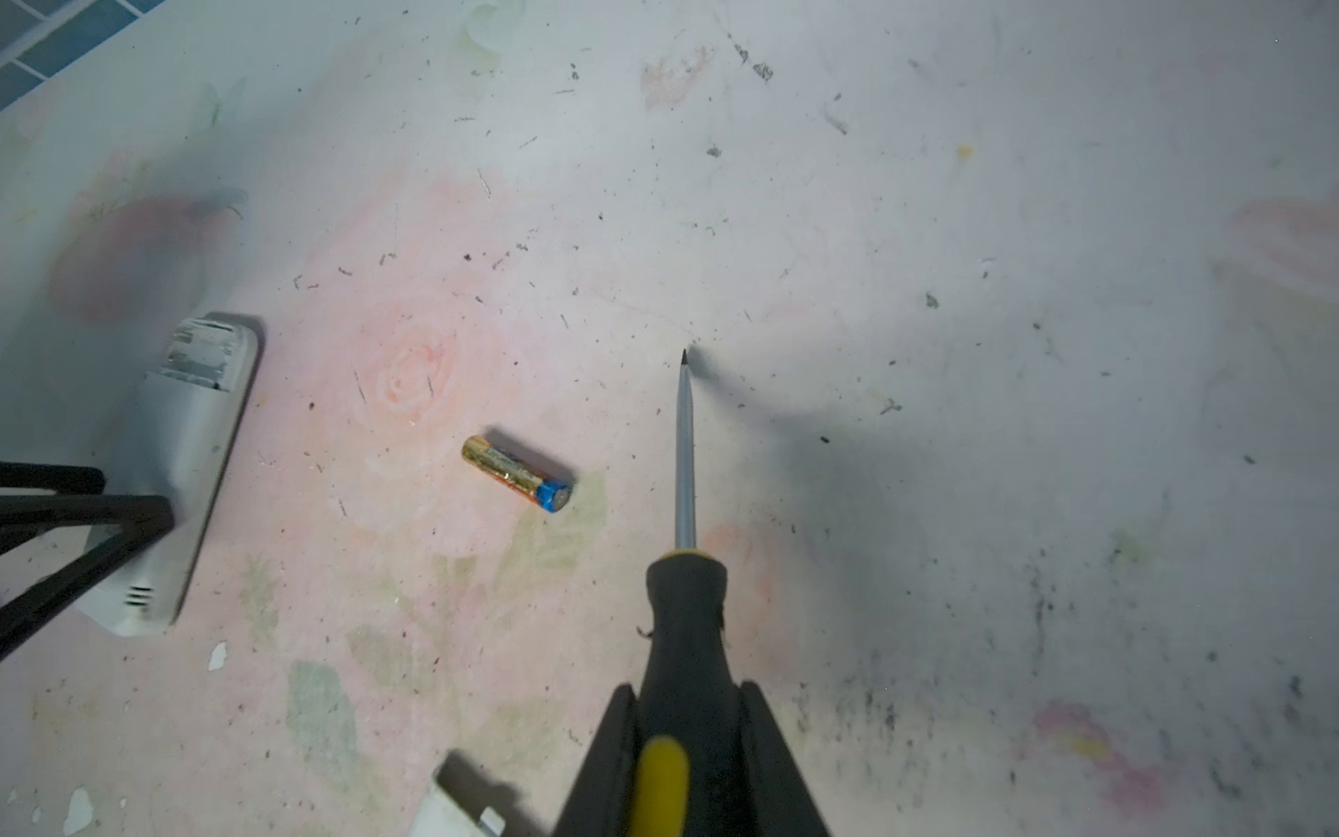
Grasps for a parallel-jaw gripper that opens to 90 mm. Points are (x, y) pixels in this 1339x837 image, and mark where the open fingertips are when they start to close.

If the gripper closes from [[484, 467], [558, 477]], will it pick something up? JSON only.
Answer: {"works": false, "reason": "too_narrow"}

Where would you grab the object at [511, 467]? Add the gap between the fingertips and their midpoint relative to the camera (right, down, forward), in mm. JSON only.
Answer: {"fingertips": [[501, 515], [539, 429]], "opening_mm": 32, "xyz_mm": [-58, 12, 170]}

